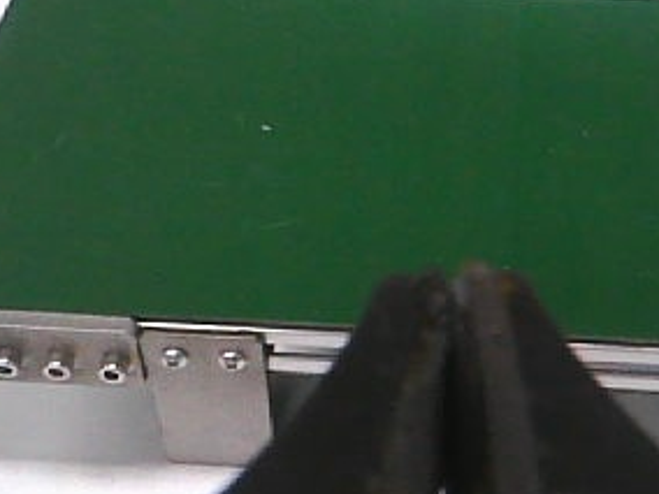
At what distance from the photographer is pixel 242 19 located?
38.2 cm

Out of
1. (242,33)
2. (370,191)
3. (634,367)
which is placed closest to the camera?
(634,367)

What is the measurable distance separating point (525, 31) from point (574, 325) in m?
0.12

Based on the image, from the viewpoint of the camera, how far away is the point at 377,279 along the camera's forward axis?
12.39 inches

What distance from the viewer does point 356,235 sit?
1.065ft

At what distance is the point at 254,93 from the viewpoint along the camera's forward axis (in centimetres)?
35.9

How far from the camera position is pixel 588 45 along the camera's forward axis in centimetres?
37.0

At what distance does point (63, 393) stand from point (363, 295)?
0.374ft

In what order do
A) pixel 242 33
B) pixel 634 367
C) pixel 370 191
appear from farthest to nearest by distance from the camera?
1. pixel 242 33
2. pixel 370 191
3. pixel 634 367

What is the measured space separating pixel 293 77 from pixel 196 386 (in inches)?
4.05

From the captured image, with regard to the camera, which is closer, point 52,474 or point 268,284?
point 268,284

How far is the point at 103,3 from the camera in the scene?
0.39 meters

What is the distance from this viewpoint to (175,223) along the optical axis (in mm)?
328

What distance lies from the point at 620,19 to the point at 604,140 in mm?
58

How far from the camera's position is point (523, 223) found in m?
0.33

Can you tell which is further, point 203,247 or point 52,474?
point 52,474

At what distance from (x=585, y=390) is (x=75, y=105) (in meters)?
0.29

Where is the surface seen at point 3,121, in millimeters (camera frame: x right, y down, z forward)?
(-97, -38, 353)

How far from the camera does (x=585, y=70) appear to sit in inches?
14.28

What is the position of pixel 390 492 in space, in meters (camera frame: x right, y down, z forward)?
(0.004, 0.016, 0.080)

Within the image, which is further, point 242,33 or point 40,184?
point 242,33

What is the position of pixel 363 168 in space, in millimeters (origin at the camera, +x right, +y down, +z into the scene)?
(10, -23, 340)

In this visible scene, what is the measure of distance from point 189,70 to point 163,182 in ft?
0.15
